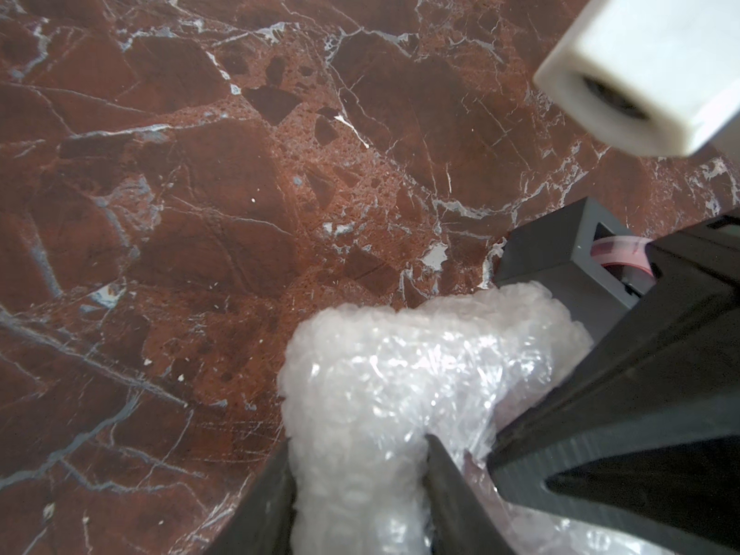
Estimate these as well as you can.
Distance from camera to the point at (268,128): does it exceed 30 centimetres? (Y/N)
N.
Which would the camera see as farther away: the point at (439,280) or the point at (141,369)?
The point at (439,280).
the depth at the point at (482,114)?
23.8 centimetres.
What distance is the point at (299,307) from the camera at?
16.3 centimetres.
